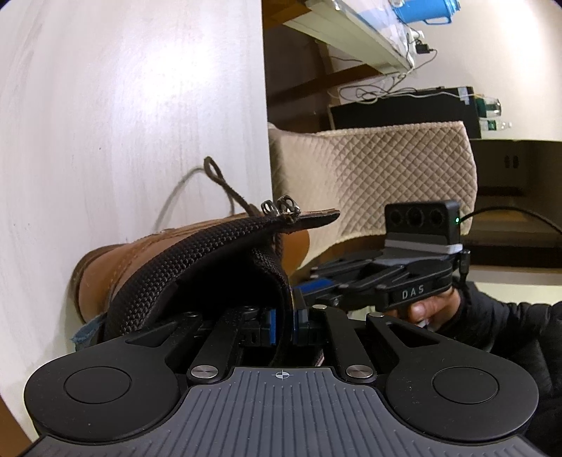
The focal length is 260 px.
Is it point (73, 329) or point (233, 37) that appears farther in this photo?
point (233, 37)

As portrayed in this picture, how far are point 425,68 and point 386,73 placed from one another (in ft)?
1.004

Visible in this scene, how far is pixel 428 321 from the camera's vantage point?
0.238 meters

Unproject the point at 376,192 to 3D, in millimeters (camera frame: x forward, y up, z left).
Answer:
(942, 150, -362)

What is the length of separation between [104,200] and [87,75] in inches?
4.94

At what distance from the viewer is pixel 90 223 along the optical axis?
0.188 m

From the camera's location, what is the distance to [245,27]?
28.9 cm

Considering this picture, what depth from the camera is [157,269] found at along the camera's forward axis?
0.307 ft

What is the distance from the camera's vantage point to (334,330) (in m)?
0.085

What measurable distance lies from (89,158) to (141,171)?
0.055 metres

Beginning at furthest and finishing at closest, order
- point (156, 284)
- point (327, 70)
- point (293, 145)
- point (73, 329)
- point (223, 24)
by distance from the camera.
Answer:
point (327, 70), point (293, 145), point (223, 24), point (73, 329), point (156, 284)

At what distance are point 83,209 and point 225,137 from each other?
17.7cm

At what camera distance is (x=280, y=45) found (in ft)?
4.262

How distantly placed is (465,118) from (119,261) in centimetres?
155.6

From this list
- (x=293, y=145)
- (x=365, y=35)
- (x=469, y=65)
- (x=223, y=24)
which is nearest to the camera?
(x=223, y=24)

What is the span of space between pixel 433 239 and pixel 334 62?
1.591m

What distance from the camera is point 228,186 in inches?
11.71

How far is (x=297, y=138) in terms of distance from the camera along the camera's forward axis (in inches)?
30.37

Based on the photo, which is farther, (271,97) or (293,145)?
(271,97)

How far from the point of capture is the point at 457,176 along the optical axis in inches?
30.35

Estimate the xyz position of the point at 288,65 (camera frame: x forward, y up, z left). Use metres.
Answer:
(1.361, 1.002, -0.050)

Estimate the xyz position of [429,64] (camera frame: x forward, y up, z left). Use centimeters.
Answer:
(105.5, 92.4, -81.9)

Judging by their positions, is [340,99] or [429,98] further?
[340,99]
